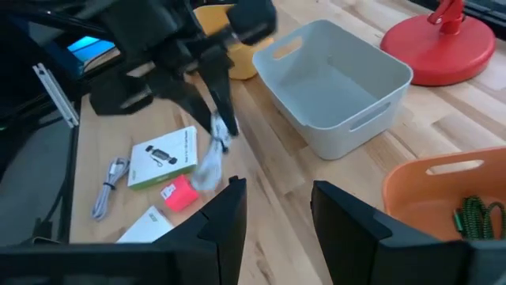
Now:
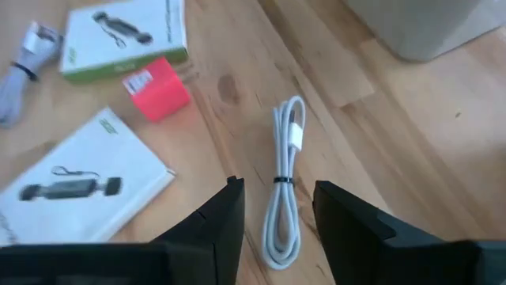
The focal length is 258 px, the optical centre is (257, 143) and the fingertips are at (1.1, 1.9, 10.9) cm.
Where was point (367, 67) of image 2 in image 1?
[301, 166]
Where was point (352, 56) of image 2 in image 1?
[293, 159]
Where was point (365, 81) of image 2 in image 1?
[300, 175]
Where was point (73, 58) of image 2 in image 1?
[134, 176]
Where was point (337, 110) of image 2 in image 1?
[282, 196]
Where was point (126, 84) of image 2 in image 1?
[162, 193]
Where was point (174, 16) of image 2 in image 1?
[189, 145]
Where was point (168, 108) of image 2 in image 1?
[185, 203]
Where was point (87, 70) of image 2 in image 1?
[141, 182]
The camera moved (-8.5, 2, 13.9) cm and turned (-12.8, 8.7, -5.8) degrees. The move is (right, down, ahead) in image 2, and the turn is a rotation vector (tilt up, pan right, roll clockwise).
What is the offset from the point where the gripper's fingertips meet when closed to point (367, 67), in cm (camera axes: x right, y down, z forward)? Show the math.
Match in image 1: (301, 166)
Lens distortion: small
Without the rotation = (301, 166) rotated by (12.8, -8.7, 5.8) degrees = (262, 110)
Parallax in x = 262 - 367 = -105 px
Pixels from centre = 262 - 257 = 5 px
Depth = (focal length × move right - pixels from centre × move ahead) / parallax = (258 × (-8.5) - 5 × 13.9) / (-105) = (-2193 - 69.5) / (-105) = -2262.5 / (-105) = 21.5 cm
Right of the camera = (x - centre x) × depth / focal length = (367 - 257) × 21.5 / 258 = 9.2 cm
Down from the camera = (y - centre y) × depth / focal length = (67 - 143) × 21.5 / 258 = -6.3 cm
Offset = (right, down, depth) - fingertips = (9.2, -6.3, 21.5) - (1.1, 1.9, 10.9) = (8.1, -8.2, 10.6) cm
Would closing now pinch that exact spot? no
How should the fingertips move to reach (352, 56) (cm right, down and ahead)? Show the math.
Match in image 1: (293, 159)
Lens distortion: small
Without the rotation = (293, 159) rotated by (12.8, -8.7, 5.8) degrees = (255, 103)
Parallax in x = 255 - 352 = -97 px
Pixels from centre = 255 - 257 = -2 px
Depth = (focal length × move right - pixels from centre × move ahead) / parallax = (258 × (-8.5) - (-2) × 13.9) / (-97) = (-2193 - (-27.8)) / (-97) = -2165.2 / (-97) = 22.3 cm
Right of the camera = (x - centre x) × depth / focal length = (352 - 257) × 22.3 / 258 = 8.2 cm
Down from the camera = (y - centre y) × depth / focal length = (56 - 143) × 22.3 / 258 = -7.5 cm
Offset = (right, down, depth) - fingertips = (8.2, -7.5, 22.3) - (1.1, 1.9, 10.9) = (7.1, -9.4, 11.4) cm
Would closing now pinch that exact spot? no
